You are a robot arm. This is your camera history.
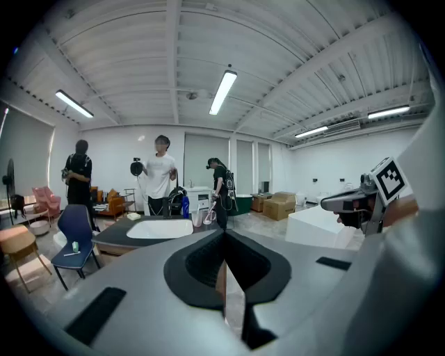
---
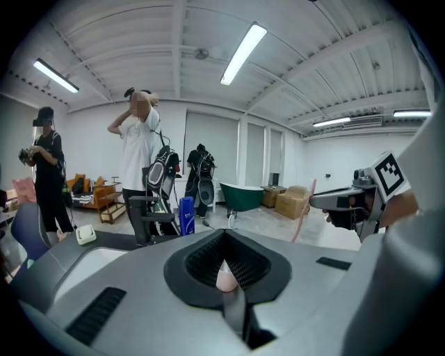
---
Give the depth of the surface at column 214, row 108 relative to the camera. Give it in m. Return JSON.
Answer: {"answer_m": 2.61}
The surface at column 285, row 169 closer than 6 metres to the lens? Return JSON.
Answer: {"answer": true}
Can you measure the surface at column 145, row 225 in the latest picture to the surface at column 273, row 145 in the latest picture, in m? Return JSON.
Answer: {"answer_m": 4.01}
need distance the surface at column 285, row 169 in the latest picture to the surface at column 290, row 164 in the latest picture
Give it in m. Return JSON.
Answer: {"answer_m": 0.40}
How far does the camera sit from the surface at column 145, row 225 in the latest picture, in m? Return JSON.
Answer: {"answer_m": 0.29}
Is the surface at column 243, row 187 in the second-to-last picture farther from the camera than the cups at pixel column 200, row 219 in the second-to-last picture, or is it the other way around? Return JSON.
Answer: {"answer": "surface at column 243, row 187 in the second-to-last picture"}
